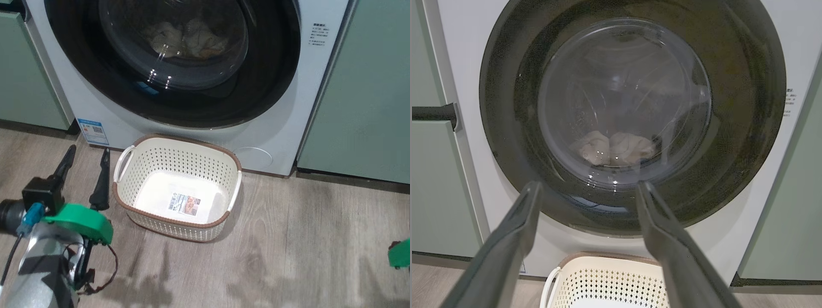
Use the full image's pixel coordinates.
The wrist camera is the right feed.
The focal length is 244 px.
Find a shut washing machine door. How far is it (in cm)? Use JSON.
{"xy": [632, 113], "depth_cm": 43.1}
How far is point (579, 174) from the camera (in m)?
0.484
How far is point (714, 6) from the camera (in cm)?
30.6
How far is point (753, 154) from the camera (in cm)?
37.3
